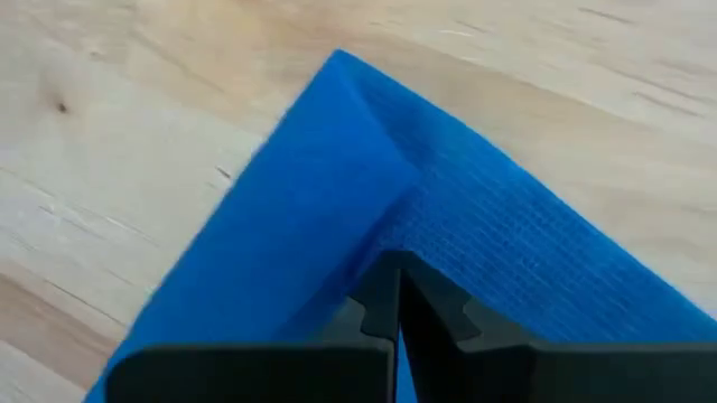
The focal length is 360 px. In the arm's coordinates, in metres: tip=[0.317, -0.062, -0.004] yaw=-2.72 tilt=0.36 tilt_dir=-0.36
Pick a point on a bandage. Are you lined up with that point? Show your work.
Bandage: at (471, 202)
Spot straight below the gripper: (403, 259)
Offset right in the picture ≈ 0.021 m
Offset up in the picture ≈ 0.019 m
Picture right, in the arm's axes = (cos(yaw), sin(yaw)) = (cos(-2.72), sin(-2.72)) = (-0.912, -0.409)
Picture up, in the arm's axes = (-sin(yaw), cos(yaw)) = (0.409, -0.912)
Move = offset right × picture right + offset up × picture up = 0.021 × (-0.912, -0.409) + 0.019 × (0.409, -0.912) = (-0.011, -0.026) m
Target = tip + move = (0.317, -0.062) + (-0.011, -0.026) = (0.306, -0.088) m
Length of the move = √((-0.011)² + (-0.026)²) = 0.028 m
Lined up (within 0.02 m)? 0.028 ≥ 0.02, so no
